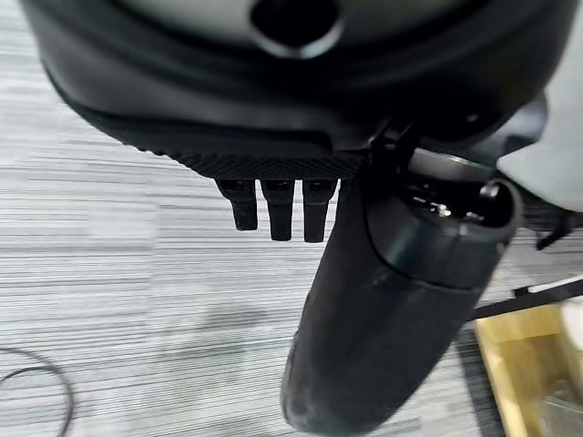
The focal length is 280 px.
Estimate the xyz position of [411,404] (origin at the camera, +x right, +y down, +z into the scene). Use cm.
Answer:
(22.9, 37.6, 58.9)

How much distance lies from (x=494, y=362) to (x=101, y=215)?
0.864 m

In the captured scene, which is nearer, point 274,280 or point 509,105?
point 509,105

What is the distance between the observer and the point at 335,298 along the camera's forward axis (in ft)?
0.240

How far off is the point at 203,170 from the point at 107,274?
1.857 feet

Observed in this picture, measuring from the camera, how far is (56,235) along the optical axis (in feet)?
1.726

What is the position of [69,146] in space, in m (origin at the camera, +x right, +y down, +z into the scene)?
(-0.508, -0.180, 0.594)

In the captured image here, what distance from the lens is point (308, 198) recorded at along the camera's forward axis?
5.73 inches

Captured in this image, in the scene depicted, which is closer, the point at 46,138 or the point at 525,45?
the point at 525,45

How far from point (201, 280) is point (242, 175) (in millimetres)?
523

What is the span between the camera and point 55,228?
0.530m

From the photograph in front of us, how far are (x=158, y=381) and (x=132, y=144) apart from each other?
21.83 inches

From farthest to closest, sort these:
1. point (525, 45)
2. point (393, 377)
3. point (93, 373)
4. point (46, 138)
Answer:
point (46, 138) → point (93, 373) → point (393, 377) → point (525, 45)

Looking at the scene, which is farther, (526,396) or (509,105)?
(526,396)

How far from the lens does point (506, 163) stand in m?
0.730

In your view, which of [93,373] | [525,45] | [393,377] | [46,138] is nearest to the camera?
[525,45]

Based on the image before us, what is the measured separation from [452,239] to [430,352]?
0.109ft

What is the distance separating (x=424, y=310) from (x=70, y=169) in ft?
2.444

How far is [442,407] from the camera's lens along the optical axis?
1.981 feet

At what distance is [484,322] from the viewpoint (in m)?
0.603

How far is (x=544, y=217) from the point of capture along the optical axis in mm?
879

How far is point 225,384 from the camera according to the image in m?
0.508

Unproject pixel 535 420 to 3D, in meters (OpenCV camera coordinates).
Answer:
(0.461, 0.381, 0.539)
